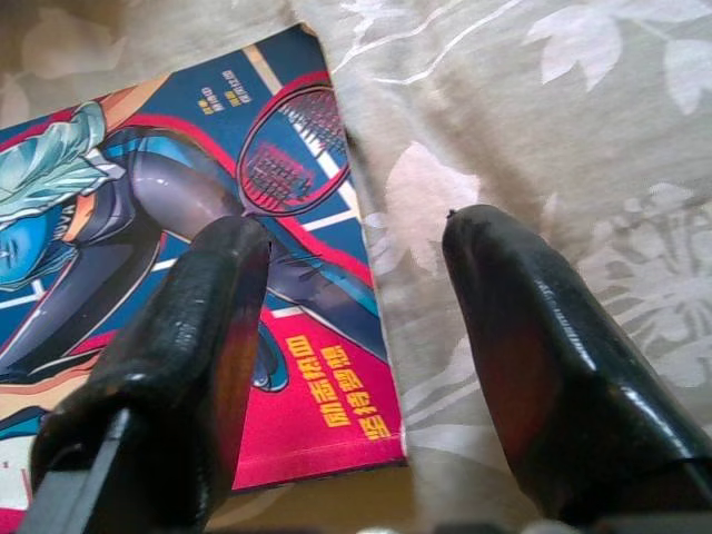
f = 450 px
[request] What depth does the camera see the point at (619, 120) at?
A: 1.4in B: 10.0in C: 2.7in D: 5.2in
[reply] D
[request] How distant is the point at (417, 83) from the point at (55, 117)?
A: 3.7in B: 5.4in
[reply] B
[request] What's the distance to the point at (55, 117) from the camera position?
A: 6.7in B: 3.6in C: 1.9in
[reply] A
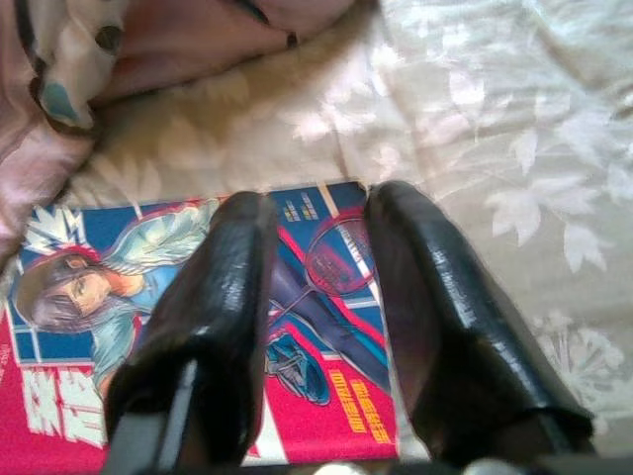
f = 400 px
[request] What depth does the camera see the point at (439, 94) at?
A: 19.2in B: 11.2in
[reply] B
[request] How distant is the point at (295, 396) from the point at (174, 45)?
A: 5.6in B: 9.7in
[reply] B
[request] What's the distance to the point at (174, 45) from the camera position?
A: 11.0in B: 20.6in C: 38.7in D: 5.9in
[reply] A
